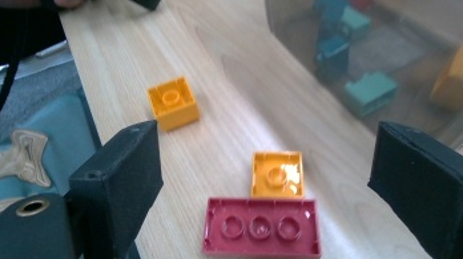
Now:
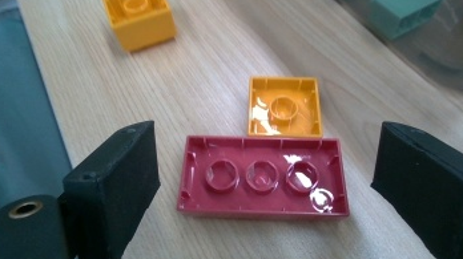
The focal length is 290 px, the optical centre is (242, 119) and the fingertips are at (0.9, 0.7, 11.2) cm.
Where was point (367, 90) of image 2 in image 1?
[343, 158]
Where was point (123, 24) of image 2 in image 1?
[162, 114]
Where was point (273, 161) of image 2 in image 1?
[269, 216]
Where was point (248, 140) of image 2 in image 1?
[251, 200]
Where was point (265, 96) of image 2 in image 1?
[264, 166]
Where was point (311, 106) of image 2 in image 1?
[297, 174]
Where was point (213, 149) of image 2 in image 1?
[227, 207]
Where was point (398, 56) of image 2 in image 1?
[367, 129]
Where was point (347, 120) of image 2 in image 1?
[327, 182]
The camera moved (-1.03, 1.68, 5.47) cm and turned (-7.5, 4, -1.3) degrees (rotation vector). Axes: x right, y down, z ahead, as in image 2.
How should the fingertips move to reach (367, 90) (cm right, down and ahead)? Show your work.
In image 1: (343, 158)
Lens distortion: small
Corrected for the turn = (343, 158) rotated by (7.5, -4, 1.3) degrees = (320, 121)
Shift in x = 320 - 367 = -47 px
Pixels from centre = 320 - 242 = 78 px
Depth = (focal length × move right - pixels from centre × move ahead) / shift = (290 × (-1.03) - 78 × 5.47) / (-47) = (-298.7 - 426.66) / (-47) = -725.36 / (-47) = 15.4 cm
Right of the camera = (x - centre x) × depth / focal length = (367 - 242) × 15.4 / 290 = 6.6 cm
Down from the camera = (y - centre y) × depth / focal length = (90 - 119) × 15.4 / 290 = -1.5 cm
From the fingertips = (right, down, depth) - fingertips = (6.6, -1.5, 15.4) - (0.9, 0.7, 11.2) = (5.7, -2.2, 4.2) cm
Between the fingers? no
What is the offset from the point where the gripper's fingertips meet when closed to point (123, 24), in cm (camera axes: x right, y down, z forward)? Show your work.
In image 1: (162, 114)
Lens distortion: small
Corrected for the turn = (162, 114) rotated by (7.5, -4, 1.3) degrees = (139, 73)
Shift in y = 73 - 24 = 49 px
Pixels from centre = 73 - 119 = -46 px
Depth = (focal length × move down - pixels from centre × move ahead) / shift = (290 × 1.68 - (-46) × 5.47) / 49 = (487.2 - (-251.62)) / 49 = 738.82 / 49 = 15.1 cm
Right of the camera = (x - centre x) × depth / focal length = (123 - 242) × 15.1 / 290 = -6.2 cm
Down from the camera = (y - centre y) × depth / focal length = (24 - 119) × 15.1 / 290 = -4.9 cm
From the fingertips = (right, down, depth) - fingertips = (-6.2, -4.9, 15.1) - (0.9, 0.7, 11.2) = (-7.1, -5.6, 3.9) cm
Between the fingers? no
